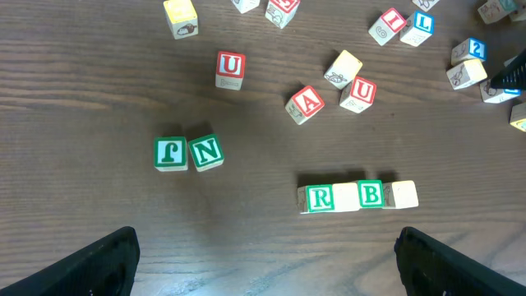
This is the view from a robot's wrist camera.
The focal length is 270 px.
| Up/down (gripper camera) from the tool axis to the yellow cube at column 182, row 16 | up |
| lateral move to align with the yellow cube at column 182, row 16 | 4 inches to the left |
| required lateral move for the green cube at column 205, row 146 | left |
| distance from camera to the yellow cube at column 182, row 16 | 12 inches |
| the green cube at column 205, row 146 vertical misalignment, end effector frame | 2 inches down |
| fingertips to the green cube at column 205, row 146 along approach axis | 7 inches |
